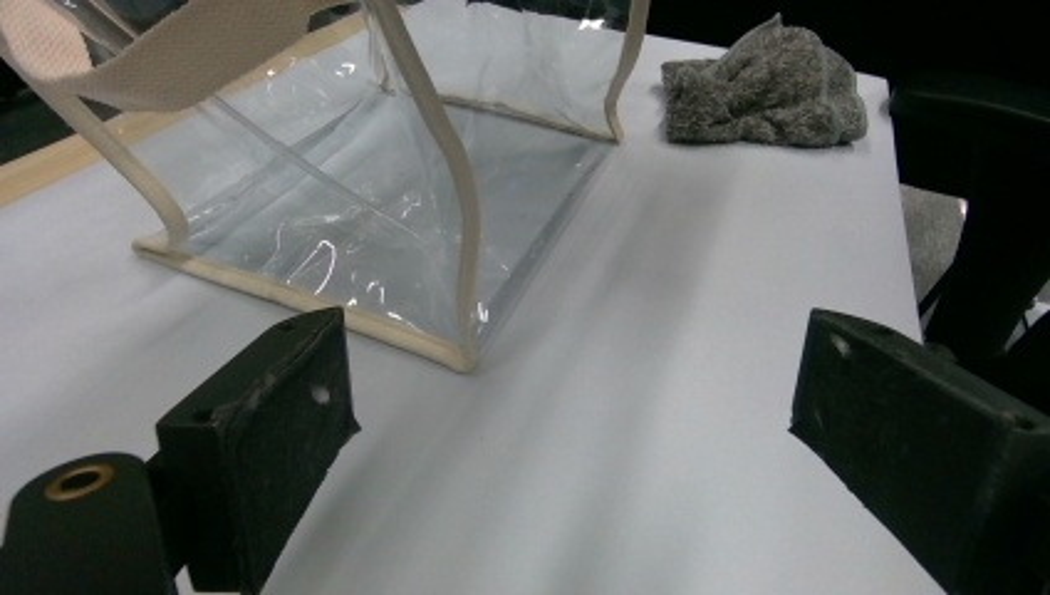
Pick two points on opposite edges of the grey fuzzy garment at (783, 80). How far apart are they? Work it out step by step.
Real size ≈ 15.2 cm
Edges: (664, 80), (855, 80)
Size in the image = 855 - 664 = 191 px
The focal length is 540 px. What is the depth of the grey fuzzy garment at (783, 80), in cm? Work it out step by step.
Distance = focal length · real size / size in the image = 540 · 15.2 / 191 = 43.0 cm
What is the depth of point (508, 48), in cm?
52.5
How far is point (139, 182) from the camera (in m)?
0.239
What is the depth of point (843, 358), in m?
0.074
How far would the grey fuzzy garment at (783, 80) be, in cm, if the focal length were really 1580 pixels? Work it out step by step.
Distance = focal length · real size / size in the image = 1580 · 15.2 / 191 = 125.7 cm
